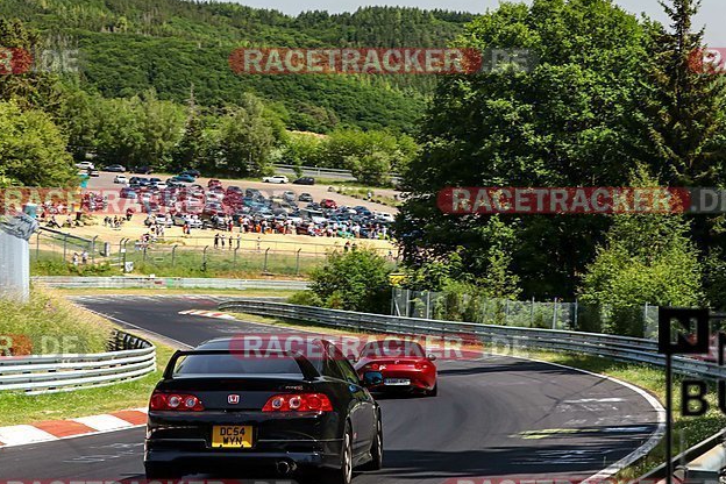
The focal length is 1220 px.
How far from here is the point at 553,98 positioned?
5833cm

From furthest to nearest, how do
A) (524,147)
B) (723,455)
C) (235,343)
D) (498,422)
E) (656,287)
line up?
1. (524,147)
2. (656,287)
3. (498,422)
4. (235,343)
5. (723,455)

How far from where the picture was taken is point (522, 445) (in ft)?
55.4

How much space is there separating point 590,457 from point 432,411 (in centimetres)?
707

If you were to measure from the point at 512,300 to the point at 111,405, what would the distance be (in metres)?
29.6

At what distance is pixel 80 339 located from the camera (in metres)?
30.3

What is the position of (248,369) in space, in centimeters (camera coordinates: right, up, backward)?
(-112, -124, -1192)

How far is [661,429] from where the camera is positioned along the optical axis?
19119 millimetres

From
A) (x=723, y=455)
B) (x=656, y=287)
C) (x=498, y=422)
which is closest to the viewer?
(x=723, y=455)

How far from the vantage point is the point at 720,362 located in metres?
6.28

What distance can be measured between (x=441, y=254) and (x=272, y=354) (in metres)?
48.6

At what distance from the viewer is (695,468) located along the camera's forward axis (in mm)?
6481

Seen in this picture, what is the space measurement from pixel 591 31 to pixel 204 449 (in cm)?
5556

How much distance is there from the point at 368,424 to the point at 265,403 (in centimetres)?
203

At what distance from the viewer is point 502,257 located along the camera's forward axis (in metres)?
55.4

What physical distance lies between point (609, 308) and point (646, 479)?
120ft

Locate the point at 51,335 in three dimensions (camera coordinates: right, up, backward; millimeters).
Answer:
(-7389, -2223, -29064)

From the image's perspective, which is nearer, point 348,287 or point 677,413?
point 677,413

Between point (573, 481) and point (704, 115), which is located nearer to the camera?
point (573, 481)

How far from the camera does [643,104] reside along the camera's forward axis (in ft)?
198

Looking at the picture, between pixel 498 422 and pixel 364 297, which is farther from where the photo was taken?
pixel 364 297

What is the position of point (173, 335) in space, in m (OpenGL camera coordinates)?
(-7.48, -3.71, -48.38)

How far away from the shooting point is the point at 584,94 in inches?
2297
